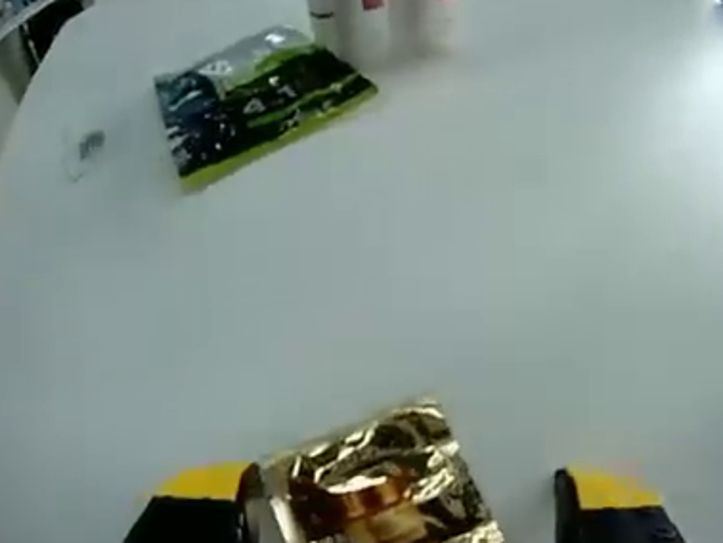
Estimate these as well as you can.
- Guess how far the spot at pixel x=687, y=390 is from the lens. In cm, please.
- Roughly 11.4cm from the viewpoint.
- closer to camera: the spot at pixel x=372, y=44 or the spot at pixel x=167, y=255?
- The spot at pixel x=167, y=255 is in front.
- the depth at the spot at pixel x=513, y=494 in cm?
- Estimated at 10.7cm.
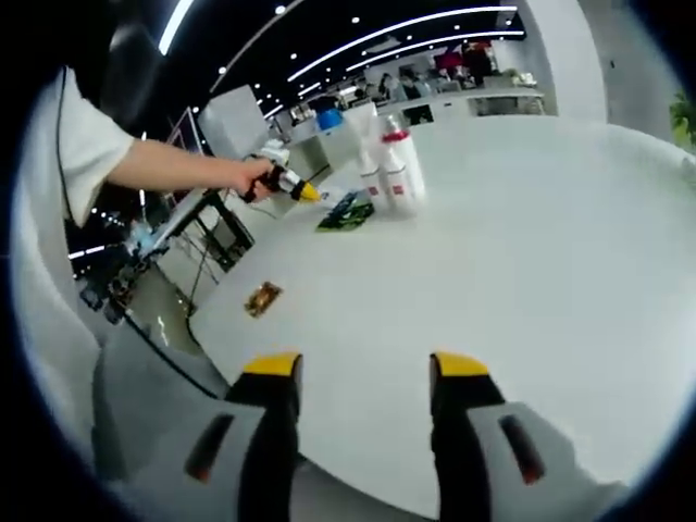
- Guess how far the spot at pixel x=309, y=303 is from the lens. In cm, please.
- Roughly 28.8cm from the viewpoint.
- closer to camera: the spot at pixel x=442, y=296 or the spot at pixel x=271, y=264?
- The spot at pixel x=442, y=296 is in front.
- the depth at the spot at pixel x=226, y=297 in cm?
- Estimated at 38.4cm.
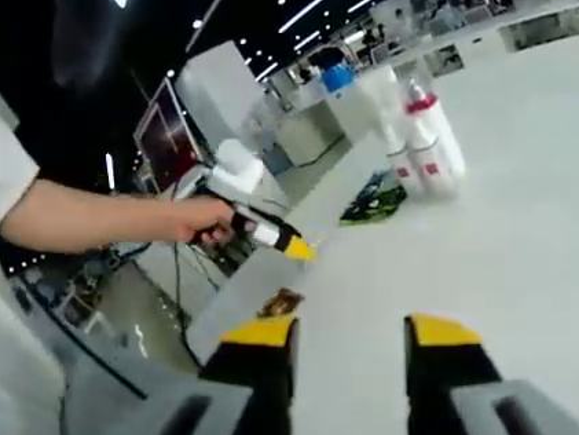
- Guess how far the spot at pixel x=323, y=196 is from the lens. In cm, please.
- Roughly 60.9cm from the viewpoint.
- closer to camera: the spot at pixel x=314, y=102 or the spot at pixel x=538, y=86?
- The spot at pixel x=538, y=86 is in front.
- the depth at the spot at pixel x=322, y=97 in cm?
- Estimated at 312.8cm.
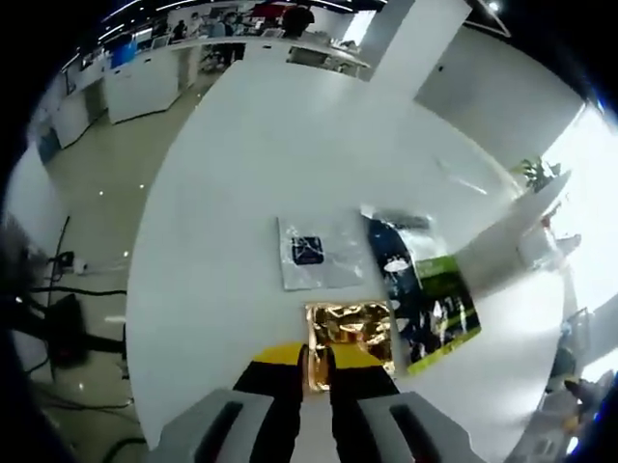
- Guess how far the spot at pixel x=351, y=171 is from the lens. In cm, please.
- Roughly 22.4cm from the viewpoint.
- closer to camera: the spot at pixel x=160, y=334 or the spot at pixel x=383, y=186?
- The spot at pixel x=160, y=334 is in front.
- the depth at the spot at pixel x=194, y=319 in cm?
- Estimated at 11.0cm.
